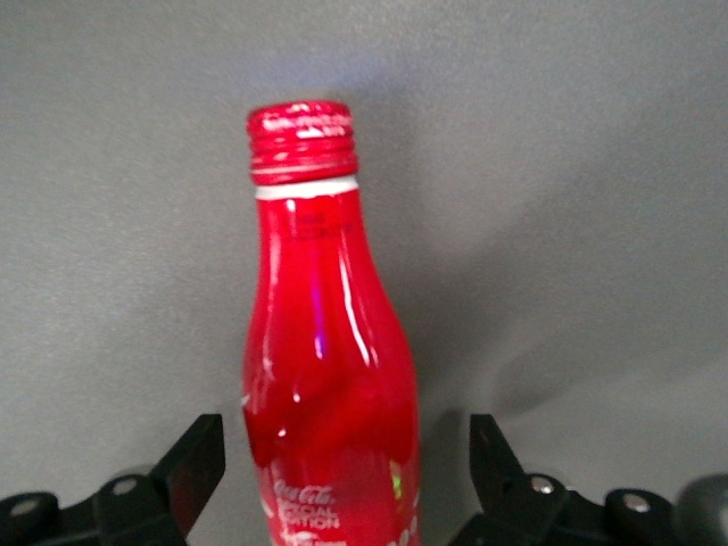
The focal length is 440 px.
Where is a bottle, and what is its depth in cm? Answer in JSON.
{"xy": [330, 389], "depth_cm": 11.3}
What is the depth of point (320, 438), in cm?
11.4
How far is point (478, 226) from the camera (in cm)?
14.2
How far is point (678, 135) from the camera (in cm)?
13.4
